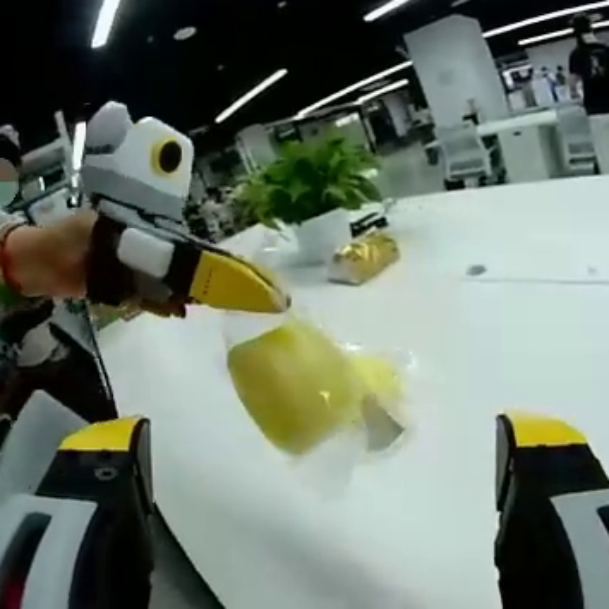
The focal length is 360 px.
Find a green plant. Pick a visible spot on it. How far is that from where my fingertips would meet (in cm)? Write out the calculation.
Where the fingertips would meet: at (352, 411), depth ≈ 12.8 cm
Green plant: at (316, 175), depth ≈ 88.2 cm
Ahead = object depth - fingertip depth = 88.2 - 12.8 = 75.4 cm
Right of the fingertips ≈ -2.5 cm
Down from the fingertips ≈ -27.2 cm
Straight-line distance = √(ahead² + right² + down²) = √(75.4² + (-2.5)² + (-27.2)²) = 80.2 cm
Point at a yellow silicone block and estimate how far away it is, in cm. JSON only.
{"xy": [302, 388], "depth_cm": 18.2}
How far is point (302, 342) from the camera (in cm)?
19.1
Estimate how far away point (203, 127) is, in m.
5.388
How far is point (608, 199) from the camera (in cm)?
65.0
